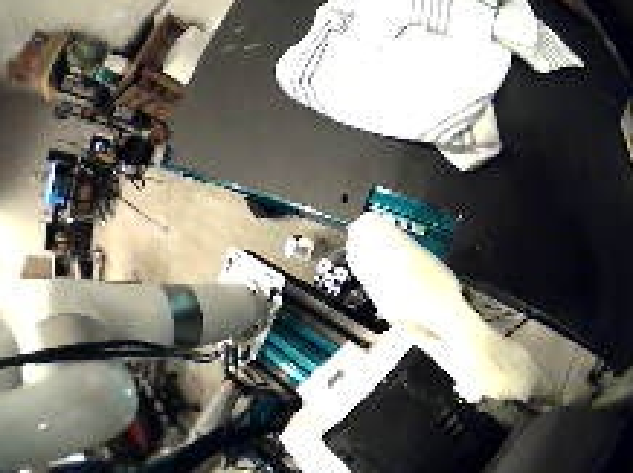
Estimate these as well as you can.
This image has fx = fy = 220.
Prompt: What's the depth of the point at (390, 134) in this frame (centimeters)? Digits only.
Response: 21.3

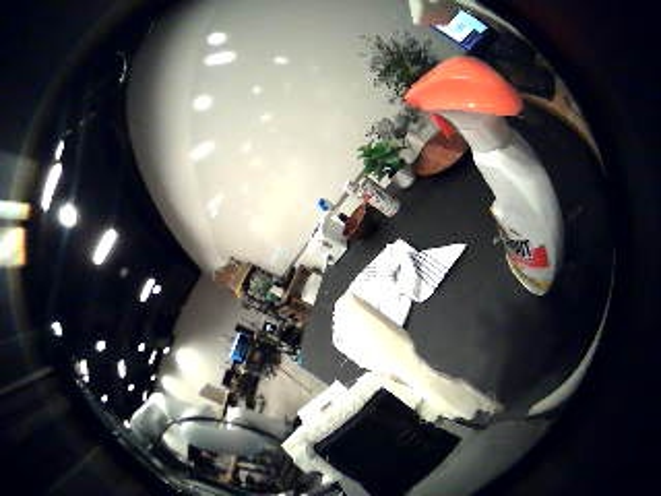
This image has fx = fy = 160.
Prompt: What's the depth of the point at (265, 280) in this frame (centimeters)? Digits only.
Response: 165.4

